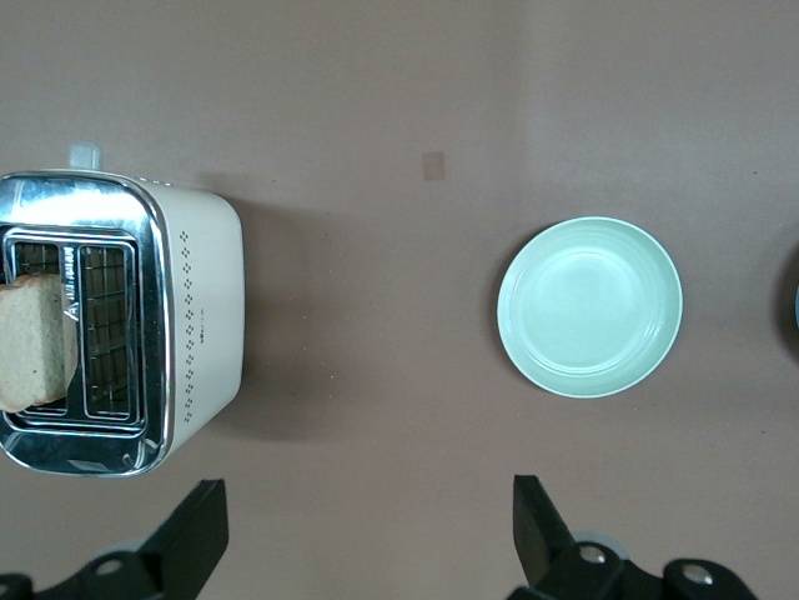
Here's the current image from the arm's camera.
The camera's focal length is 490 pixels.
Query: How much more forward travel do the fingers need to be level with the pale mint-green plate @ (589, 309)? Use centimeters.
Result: 37.5
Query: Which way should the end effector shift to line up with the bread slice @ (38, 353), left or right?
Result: left
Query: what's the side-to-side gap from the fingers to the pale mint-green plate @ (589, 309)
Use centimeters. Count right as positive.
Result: +21.6
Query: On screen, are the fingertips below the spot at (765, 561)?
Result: Nope
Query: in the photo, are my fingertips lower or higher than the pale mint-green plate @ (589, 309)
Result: Lower
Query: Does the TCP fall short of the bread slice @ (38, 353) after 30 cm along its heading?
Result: Nope
